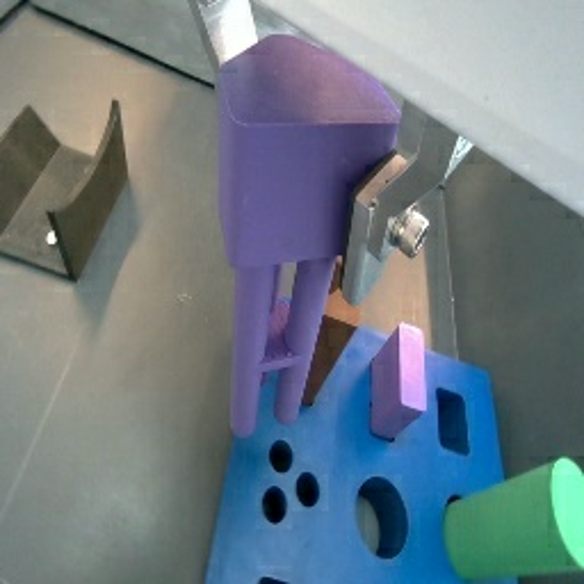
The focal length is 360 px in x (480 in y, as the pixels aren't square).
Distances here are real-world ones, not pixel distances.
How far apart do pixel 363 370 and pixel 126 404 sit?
0.208 m

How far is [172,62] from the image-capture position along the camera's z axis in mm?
499

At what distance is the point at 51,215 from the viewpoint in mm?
284

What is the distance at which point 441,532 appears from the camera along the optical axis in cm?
27.1

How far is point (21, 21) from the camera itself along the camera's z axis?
47.6cm

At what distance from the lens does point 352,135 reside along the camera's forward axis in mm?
118

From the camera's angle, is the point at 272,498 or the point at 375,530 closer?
the point at 272,498

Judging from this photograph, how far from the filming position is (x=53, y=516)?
26.1 cm

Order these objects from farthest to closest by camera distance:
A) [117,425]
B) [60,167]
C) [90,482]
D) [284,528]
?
[60,167] > [117,425] > [90,482] > [284,528]

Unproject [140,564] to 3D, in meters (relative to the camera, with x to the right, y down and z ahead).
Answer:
(-0.108, 0.152, 0.262)

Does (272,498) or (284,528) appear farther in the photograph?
(272,498)

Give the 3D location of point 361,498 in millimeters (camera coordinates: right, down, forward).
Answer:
(68, 139, 317)

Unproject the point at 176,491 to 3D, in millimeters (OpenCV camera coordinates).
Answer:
(-88, 122, 287)

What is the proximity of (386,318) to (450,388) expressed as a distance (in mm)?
100

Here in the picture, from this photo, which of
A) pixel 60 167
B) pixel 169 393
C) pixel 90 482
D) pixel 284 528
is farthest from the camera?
pixel 60 167

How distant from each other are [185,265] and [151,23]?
0.971ft

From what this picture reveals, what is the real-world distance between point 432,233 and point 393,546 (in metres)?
0.321

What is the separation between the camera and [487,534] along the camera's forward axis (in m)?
0.232

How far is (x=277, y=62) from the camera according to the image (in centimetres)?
13.6

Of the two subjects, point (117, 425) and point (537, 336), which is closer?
point (117, 425)

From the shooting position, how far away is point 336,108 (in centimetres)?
12.0

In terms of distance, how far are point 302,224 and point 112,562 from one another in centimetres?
24.8

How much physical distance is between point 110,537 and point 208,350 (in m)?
0.137
